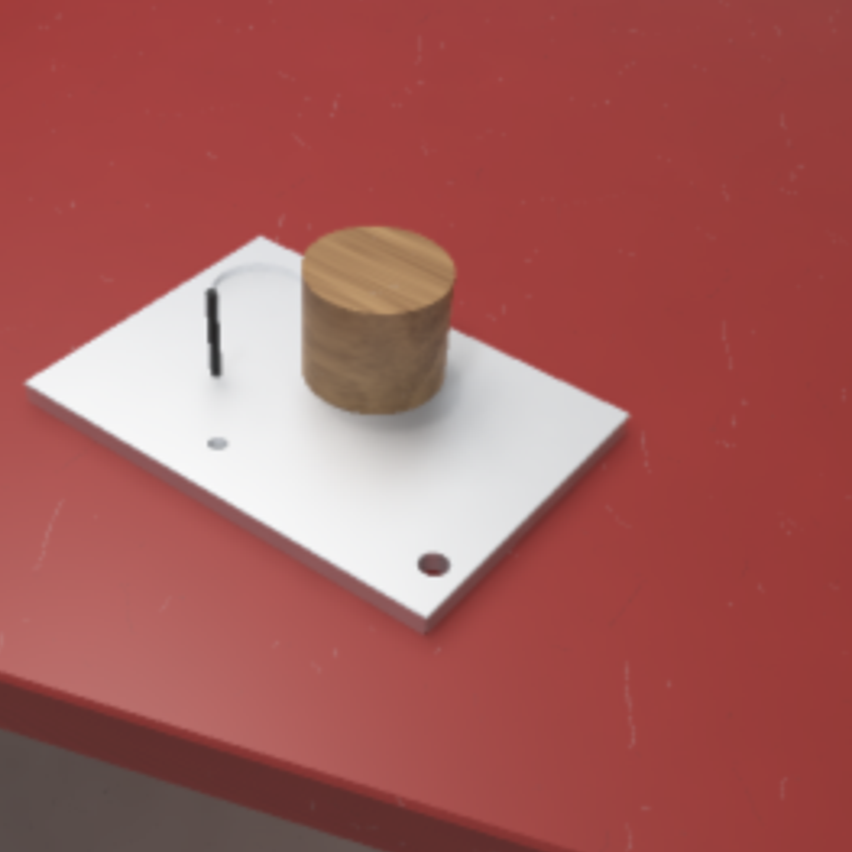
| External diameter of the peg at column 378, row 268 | 5.4 cm |
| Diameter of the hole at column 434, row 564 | 1.1 cm |
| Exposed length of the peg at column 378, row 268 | 4.4 cm |
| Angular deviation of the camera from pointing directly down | 50° |
